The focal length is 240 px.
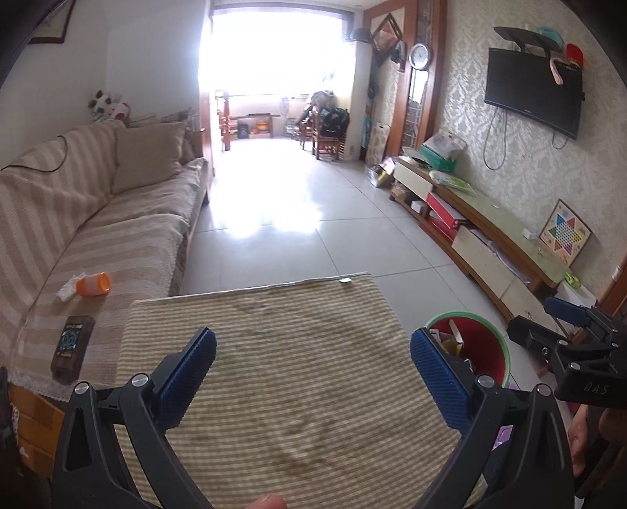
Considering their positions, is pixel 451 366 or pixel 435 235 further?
pixel 435 235

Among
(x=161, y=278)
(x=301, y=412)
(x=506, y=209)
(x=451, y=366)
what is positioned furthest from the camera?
(x=506, y=209)

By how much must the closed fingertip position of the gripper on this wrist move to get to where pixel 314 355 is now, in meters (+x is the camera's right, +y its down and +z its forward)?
(0.001, 0.119, 0.252)

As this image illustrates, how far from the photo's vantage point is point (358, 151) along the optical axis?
298.5 centimetres

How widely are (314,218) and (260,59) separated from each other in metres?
3.52

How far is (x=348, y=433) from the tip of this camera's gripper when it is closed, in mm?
261

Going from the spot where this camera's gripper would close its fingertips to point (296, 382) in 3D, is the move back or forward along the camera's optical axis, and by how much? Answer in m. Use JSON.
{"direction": "forward", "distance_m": 0.212}

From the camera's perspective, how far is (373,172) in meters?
2.32

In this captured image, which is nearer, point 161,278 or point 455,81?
point 161,278

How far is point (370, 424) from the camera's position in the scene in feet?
0.95

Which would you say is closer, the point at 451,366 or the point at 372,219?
the point at 451,366

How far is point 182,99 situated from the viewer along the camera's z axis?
1292 millimetres

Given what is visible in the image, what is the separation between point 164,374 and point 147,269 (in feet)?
2.21

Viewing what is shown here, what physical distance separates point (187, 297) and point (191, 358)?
42.3 centimetres

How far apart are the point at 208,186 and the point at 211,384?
1.90 m

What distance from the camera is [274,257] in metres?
1.31

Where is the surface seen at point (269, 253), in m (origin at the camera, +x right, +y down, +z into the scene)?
(-0.252, -0.054, 1.327)

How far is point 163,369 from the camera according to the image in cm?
7.2

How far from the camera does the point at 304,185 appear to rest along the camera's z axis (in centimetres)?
215.2

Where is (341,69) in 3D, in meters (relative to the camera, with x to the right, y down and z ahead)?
(0.371, -2.604, 2.447)

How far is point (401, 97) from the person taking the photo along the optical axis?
198.5cm

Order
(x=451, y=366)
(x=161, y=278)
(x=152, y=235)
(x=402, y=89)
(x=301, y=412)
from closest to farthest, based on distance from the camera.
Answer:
(x=451, y=366)
(x=301, y=412)
(x=161, y=278)
(x=152, y=235)
(x=402, y=89)

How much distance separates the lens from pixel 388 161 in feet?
7.46

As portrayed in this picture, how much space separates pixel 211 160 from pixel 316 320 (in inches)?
88.09

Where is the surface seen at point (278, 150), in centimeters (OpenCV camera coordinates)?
(-52.3, -164.8, 321.4)

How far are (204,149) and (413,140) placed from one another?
75.13 inches

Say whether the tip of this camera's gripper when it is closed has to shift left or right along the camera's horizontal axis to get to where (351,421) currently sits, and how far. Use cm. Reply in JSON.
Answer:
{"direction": "right", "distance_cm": 5.4}
